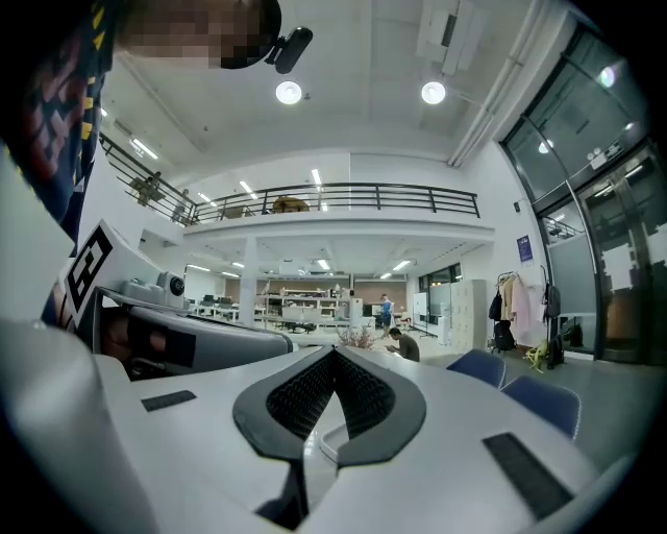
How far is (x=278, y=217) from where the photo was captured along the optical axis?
9.618 feet

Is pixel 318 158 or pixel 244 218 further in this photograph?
pixel 318 158

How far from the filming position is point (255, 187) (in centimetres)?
553.4

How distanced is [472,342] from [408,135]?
504.8 cm

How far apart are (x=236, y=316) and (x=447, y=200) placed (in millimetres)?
8591

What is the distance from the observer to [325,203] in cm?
331.2

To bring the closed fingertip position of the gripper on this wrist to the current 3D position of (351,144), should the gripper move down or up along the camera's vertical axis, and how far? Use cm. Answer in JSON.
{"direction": "up", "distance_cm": 322.7}

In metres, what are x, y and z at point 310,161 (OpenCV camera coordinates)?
(-0.813, -3.639, 4.554)

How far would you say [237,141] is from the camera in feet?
10.192

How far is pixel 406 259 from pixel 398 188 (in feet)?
7.341

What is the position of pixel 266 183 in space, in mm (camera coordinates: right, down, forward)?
(-2666, -3442, 5394)

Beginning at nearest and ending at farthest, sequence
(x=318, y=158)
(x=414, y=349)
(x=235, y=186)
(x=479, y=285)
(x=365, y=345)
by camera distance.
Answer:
(x=365, y=345), (x=414, y=349), (x=479, y=285), (x=318, y=158), (x=235, y=186)

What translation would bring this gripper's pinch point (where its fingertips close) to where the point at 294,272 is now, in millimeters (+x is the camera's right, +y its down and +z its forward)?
(-732, -24, 2730)

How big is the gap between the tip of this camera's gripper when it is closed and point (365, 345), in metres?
0.617

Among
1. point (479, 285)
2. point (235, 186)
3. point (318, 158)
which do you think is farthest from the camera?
point (235, 186)

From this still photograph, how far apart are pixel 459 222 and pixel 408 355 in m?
2.716

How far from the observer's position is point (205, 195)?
568.3 cm

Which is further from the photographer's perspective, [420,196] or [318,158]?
[318,158]

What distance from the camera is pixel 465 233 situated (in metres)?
2.654

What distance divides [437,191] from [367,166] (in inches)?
70.92

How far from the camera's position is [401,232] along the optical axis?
2.774 metres

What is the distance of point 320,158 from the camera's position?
4424 mm

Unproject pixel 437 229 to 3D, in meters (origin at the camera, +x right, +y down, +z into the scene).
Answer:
(2.011, -0.810, 2.722)

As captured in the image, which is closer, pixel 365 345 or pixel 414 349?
pixel 365 345

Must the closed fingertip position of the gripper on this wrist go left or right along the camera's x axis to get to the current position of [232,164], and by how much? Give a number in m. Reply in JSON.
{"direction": "left", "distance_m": 3.030}

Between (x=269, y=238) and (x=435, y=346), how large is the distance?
194.26 inches

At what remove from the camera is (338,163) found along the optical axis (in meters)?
4.541
